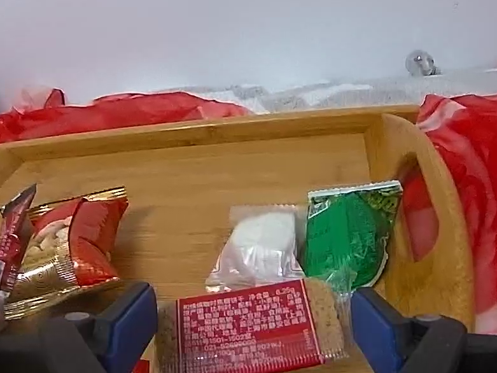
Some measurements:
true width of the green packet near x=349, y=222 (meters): 0.04
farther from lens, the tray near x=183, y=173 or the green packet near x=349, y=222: tray
